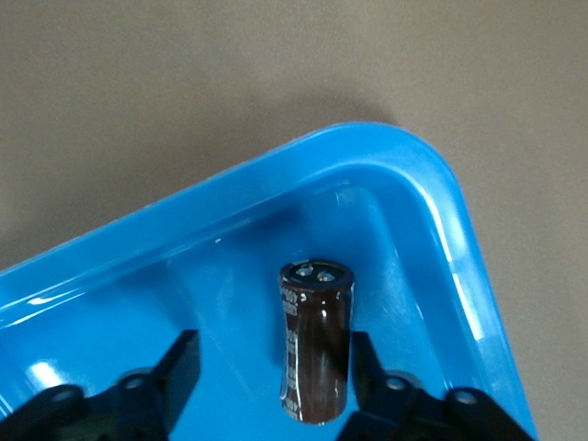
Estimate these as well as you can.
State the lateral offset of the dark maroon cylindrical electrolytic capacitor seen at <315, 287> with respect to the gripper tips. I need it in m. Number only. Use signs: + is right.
+0.017
